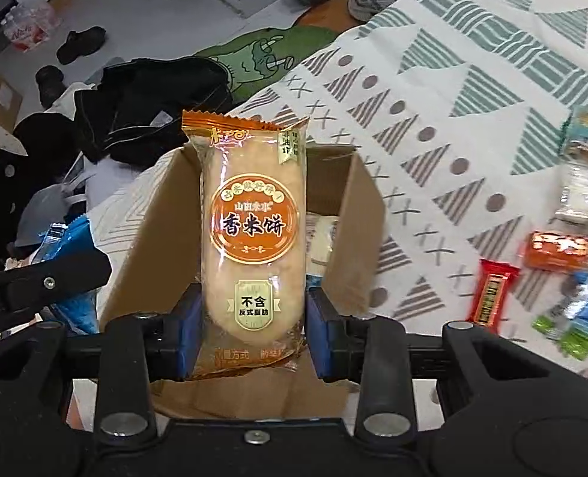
Seen from the camera, the orange rice cracker pack at (251, 239) lies at a depth of thirteen centimetres.
Seen from the camera, the loose snacks at (587, 254) lies at a depth of twenty-seven centimetres.
Seen from the camera, the point at (58, 1) lies at a depth of one hundred ninety-one centimetres.
Seen from the camera, the point at (359, 9) lies at a depth of one hundred eleven centimetres.
Seen from the camera, the point at (525, 211) lies at a depth of thirty-three centimetres.
Seen from the camera, the point at (133, 67) lies at a depth of one hundred centimetres.
In camera coordinates, the point at (294, 266) has a depth of thirteen centimetres.
